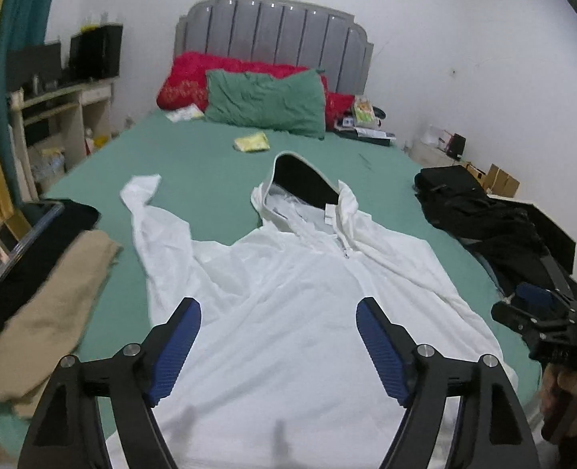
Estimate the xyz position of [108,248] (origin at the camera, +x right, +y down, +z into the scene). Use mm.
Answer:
(-276, 22, 308)

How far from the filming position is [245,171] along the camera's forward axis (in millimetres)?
659

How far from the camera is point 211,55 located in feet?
4.148

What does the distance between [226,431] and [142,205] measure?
16.70 inches

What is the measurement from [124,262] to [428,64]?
98.39 inches

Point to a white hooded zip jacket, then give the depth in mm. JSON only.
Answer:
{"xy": [282, 292], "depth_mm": 337}

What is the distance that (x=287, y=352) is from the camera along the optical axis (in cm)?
26.6

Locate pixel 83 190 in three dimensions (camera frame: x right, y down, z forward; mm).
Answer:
(-510, -111, 457)

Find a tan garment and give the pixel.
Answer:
[41, 316]

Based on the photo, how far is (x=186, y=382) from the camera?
20.5 cm

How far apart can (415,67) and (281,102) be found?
1510 millimetres

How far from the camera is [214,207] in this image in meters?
0.492

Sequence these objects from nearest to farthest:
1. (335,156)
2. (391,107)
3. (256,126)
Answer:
(335,156) < (256,126) < (391,107)

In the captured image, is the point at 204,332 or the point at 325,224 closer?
the point at 204,332

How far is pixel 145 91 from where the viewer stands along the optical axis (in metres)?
1.396

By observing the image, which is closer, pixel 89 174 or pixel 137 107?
pixel 89 174

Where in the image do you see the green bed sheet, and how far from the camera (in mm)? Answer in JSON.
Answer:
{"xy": [210, 160], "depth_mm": 690}

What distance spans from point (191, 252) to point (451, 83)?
103.45 inches

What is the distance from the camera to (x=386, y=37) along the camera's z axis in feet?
4.605

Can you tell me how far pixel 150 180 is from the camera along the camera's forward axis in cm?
51.9
